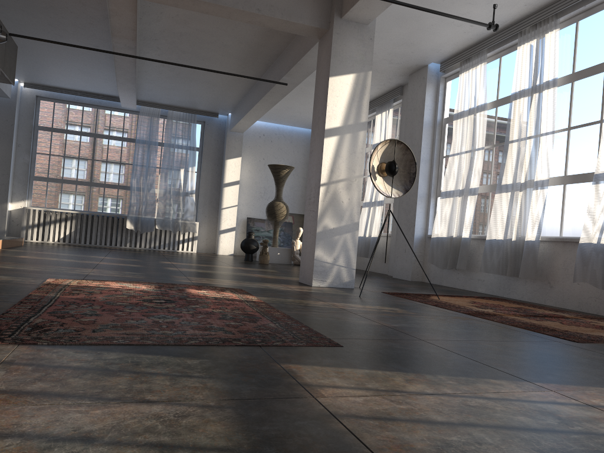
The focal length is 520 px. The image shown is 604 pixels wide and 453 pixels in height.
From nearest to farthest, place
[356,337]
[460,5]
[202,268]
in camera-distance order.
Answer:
1. [356,337]
2. [460,5]
3. [202,268]

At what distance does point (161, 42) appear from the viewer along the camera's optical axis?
9535 millimetres

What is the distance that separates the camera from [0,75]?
315 inches

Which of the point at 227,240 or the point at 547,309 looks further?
the point at 227,240

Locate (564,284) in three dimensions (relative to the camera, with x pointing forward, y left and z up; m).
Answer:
(6.45, -2.97, -0.57)

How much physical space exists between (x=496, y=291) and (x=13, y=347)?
21.7 feet

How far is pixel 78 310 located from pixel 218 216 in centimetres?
1182

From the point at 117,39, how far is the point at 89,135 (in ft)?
21.0

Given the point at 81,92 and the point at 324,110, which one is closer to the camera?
the point at 324,110

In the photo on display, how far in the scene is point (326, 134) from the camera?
22.0ft

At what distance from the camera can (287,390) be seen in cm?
196

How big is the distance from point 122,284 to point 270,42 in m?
5.80

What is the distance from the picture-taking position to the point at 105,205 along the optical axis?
14026mm

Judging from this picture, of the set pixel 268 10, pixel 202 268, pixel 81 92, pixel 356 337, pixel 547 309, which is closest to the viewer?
pixel 356 337

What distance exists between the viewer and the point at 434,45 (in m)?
8.62

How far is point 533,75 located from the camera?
283 inches

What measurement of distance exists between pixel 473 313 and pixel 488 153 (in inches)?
158

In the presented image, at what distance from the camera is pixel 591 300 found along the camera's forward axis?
238 inches

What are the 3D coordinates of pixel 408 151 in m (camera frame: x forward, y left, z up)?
(6.56, -1.06, 1.09)

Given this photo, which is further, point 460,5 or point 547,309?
point 460,5

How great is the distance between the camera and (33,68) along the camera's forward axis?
11.8 m

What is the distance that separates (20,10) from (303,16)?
17.0ft

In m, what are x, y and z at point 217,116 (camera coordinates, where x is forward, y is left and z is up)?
(14.72, 3.01, 3.42)
